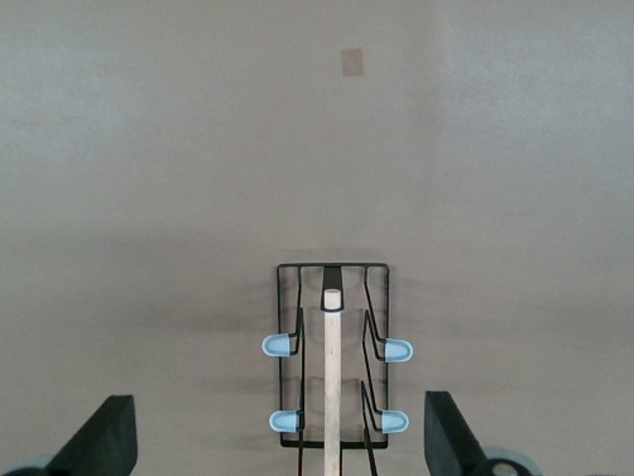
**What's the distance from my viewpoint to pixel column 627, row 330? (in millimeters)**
Close to 577 millimeters.

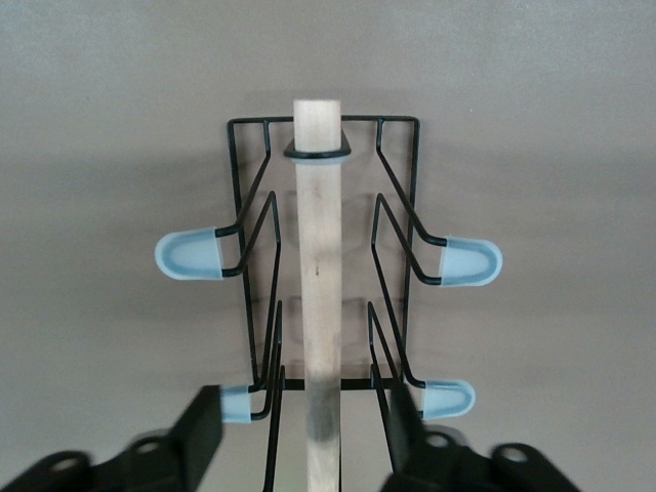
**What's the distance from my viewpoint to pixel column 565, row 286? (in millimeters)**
Close to 326 millimeters.

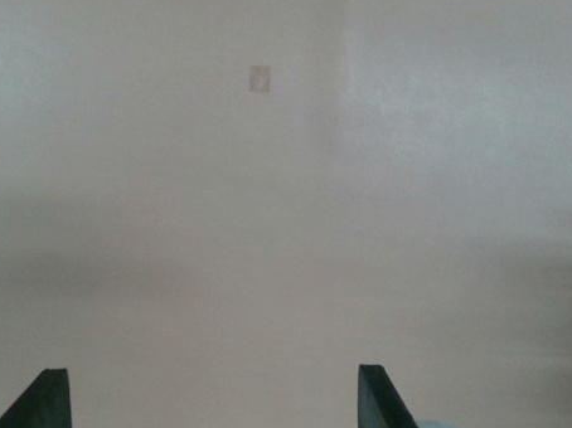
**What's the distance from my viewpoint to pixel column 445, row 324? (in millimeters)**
Close to 623 millimeters.

